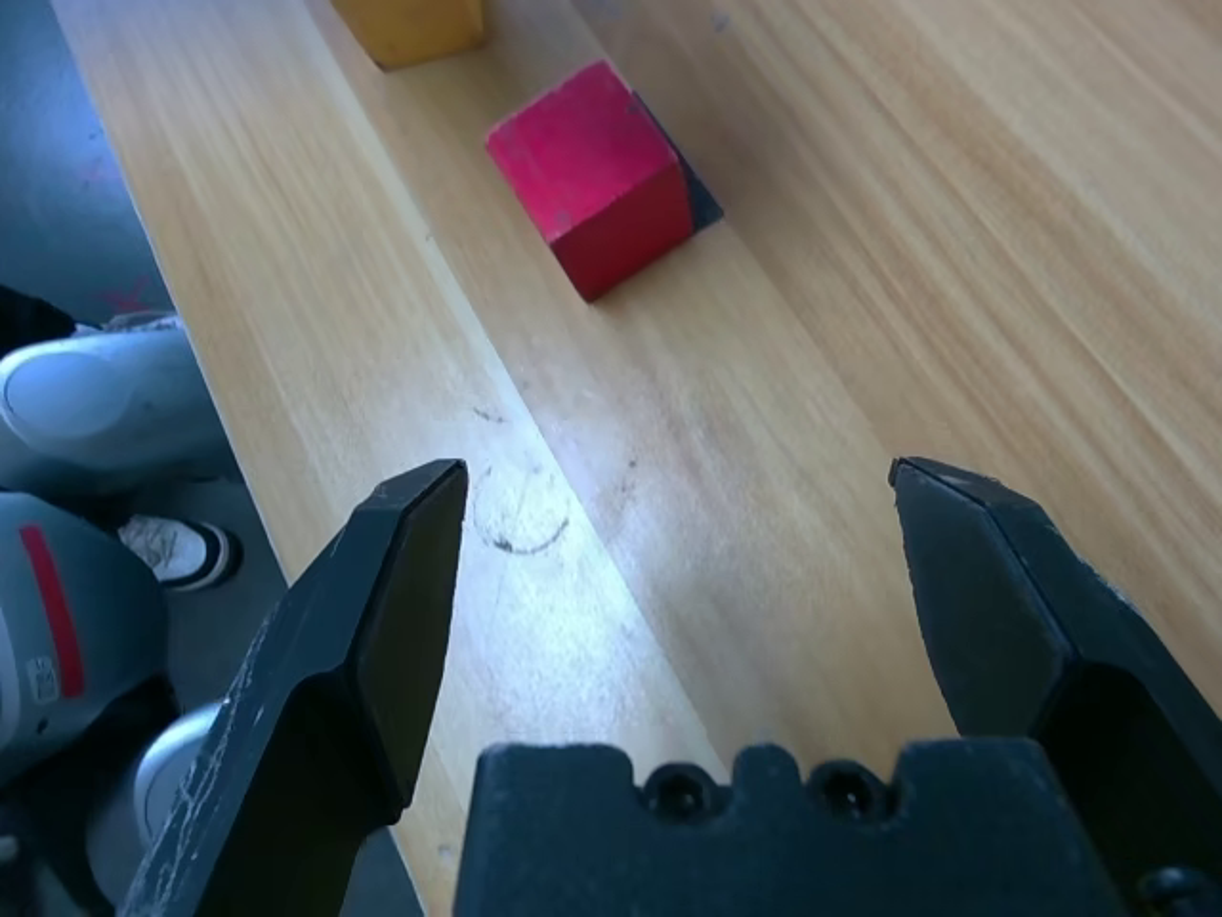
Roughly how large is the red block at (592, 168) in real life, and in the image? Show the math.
True span ≈ 5.3 cm
Edge pixels: (545, 96), (652, 261)
Apparent span = √((652 − 545)² + (261 − 96)²) = 197 px
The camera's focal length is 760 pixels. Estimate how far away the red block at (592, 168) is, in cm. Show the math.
Distance from the camera = focal length × true span / apparent span = 760 × 5.3 / 197 = 20.4 cm
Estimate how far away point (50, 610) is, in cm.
35.2
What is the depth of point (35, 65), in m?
1.539
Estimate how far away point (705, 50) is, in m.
0.241
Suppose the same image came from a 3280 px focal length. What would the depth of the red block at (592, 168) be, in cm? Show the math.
Distance from the camera = focal length × true span / apparent span = 3280 × 5.3 / 197 = 88.2 cm
